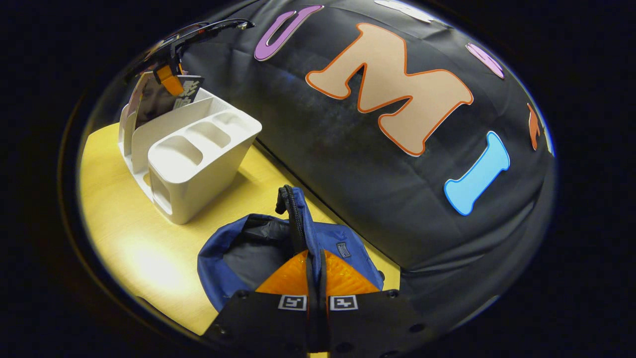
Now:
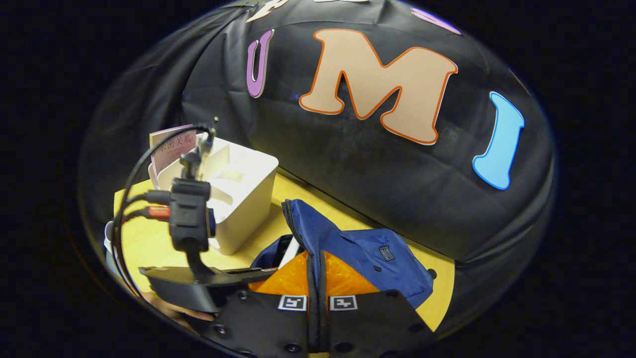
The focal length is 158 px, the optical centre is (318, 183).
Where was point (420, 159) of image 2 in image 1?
[399, 166]
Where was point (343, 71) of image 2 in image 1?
[365, 64]
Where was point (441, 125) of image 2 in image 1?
[431, 143]
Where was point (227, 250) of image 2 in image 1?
[180, 219]
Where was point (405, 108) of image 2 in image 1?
[406, 116]
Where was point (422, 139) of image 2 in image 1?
[409, 149]
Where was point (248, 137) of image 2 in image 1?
[231, 97]
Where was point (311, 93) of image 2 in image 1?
[322, 72]
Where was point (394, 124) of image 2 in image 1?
[389, 127]
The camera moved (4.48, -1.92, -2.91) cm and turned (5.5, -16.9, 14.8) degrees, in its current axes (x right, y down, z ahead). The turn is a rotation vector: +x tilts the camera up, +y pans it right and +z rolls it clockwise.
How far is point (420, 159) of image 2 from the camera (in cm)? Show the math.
Same point in image 1: (399, 166)
Lens distortion: too large to triangulate
Depth ~ 33.7 cm
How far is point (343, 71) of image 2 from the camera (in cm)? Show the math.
Same point in image 1: (365, 64)
Lens distortion: too large to triangulate
Depth ~ 29.3 cm
